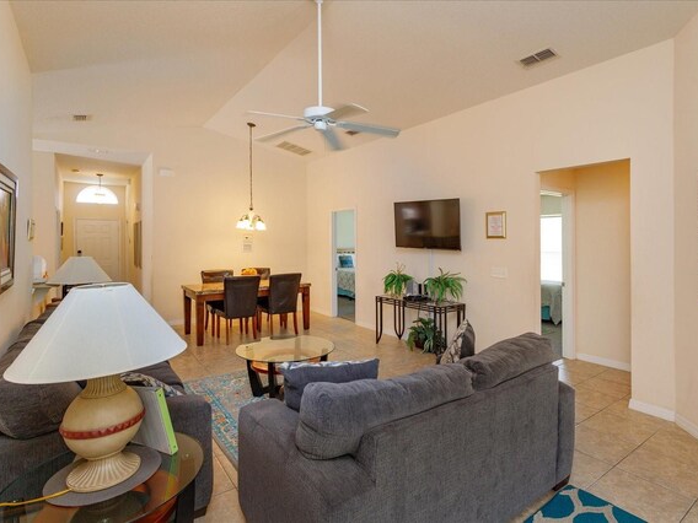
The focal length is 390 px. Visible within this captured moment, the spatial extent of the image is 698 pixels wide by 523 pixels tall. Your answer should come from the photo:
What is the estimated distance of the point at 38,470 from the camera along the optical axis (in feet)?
4.82

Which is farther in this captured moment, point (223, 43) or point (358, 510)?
point (223, 43)

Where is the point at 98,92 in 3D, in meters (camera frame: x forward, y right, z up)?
(4.63, -2.88, 1.95)

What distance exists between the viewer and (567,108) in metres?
3.81

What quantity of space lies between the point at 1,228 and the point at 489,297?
4424 millimetres

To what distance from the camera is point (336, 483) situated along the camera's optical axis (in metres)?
1.36

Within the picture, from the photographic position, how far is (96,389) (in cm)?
134

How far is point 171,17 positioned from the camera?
3221 millimetres

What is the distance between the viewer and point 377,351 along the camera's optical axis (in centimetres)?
518

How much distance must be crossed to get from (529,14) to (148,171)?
6240mm

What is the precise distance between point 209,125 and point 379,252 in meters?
3.77

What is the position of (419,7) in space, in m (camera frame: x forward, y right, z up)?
(3.13, 0.57, 2.04)

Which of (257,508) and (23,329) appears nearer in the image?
(257,508)

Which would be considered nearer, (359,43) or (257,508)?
(257,508)

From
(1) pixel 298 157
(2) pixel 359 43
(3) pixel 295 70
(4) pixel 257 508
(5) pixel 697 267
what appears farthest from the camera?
(1) pixel 298 157

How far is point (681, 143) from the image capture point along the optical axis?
2.98 meters

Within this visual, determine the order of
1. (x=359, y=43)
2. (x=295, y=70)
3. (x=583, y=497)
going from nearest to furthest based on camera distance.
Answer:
(x=583, y=497)
(x=359, y=43)
(x=295, y=70)

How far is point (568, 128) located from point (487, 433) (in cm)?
333

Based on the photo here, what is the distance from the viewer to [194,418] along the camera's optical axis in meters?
2.00

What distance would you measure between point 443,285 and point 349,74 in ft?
9.00

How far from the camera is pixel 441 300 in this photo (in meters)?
5.03

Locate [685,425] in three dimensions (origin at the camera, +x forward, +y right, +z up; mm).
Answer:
(2948, 2606, -1270)

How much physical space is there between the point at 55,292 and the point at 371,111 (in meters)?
7.09
